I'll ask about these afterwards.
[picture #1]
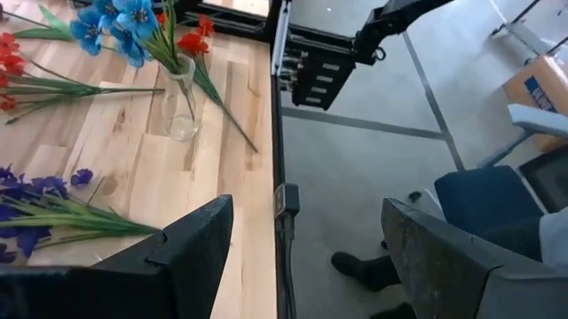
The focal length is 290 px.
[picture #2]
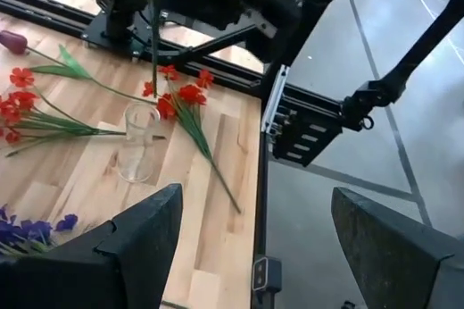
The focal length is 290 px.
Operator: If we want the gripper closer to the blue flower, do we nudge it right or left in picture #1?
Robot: left
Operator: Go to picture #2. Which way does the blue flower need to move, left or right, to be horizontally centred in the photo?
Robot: right
